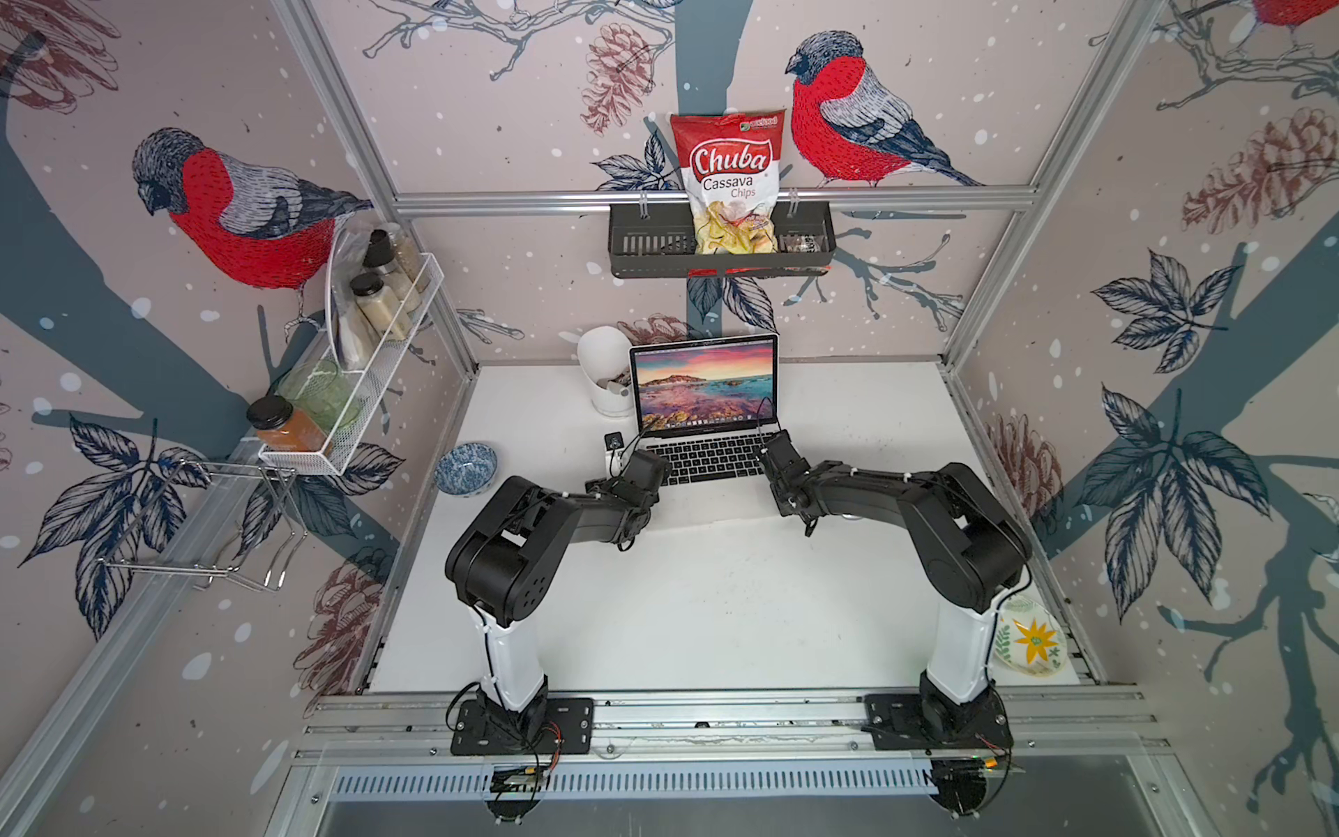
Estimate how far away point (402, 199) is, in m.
0.942
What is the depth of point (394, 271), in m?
0.833
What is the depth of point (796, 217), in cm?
95.4
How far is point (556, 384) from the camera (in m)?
1.216
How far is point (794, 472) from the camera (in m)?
0.802
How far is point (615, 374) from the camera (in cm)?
110.0
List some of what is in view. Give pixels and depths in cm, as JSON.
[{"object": "red cassava chips bag", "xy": [733, 181], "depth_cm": 84.0}, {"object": "green glass jar", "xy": [333, 401], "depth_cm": 67.8}, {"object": "white wire spice shelf", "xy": [379, 286], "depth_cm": 76.3}]
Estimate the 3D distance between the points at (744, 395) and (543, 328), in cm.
51.3
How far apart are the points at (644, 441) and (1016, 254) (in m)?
0.847
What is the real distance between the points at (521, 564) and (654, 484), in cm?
33.6
